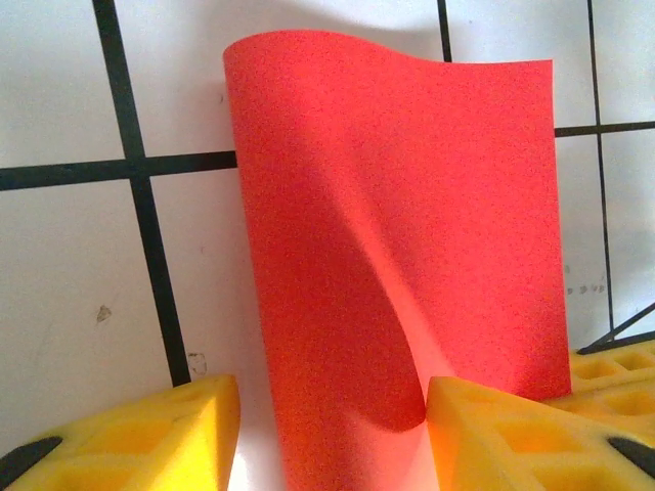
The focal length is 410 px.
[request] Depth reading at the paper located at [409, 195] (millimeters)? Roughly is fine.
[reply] 110
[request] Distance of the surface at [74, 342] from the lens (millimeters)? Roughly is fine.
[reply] 78
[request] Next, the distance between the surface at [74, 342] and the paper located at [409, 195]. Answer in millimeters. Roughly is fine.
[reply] 85
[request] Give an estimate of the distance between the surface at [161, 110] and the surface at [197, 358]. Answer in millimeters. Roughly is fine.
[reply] 55
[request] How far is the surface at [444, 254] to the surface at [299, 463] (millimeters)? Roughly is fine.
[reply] 67
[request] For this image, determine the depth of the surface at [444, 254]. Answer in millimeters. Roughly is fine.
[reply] 116
